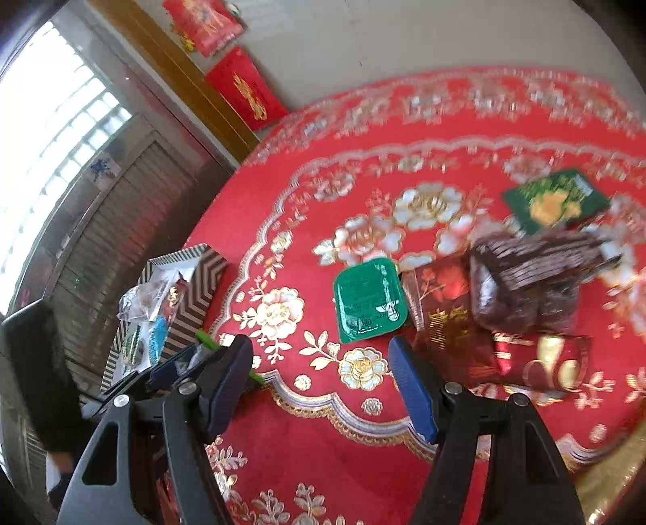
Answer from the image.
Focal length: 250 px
What distance is the spot at column 279, row 233 from the camera at? -> 263 mm
What's the depth to the spot at column 281, row 239? -> 255 mm
I'd like to know the distance between the spot at column 429, row 129 and the spot at column 475, row 265. -> 221 mm
Depth check: is the spot at column 283, row 422 in front of the spot at column 427, row 148 from the camera's point of view? Answer yes or no. -> Yes
